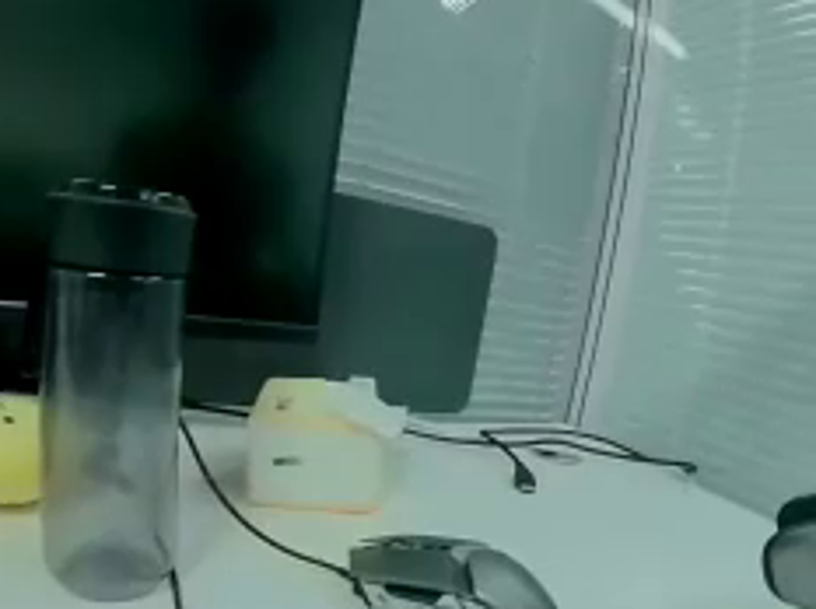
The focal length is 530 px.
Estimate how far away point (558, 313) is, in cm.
77.6
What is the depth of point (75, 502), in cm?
21.2
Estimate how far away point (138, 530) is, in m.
0.232
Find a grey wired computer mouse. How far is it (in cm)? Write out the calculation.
Position in the image: (425, 579)
Endpoints: (354, 574), (539, 585)
Span in the image = sqrt((539 - 354)^2 + (585 - 574)^2) = 185 px
Physical span: about 9.9 cm
Distance from the camera = focal length * physical span / span in the image = 530 * 9.9 / 185 = 28.4 cm
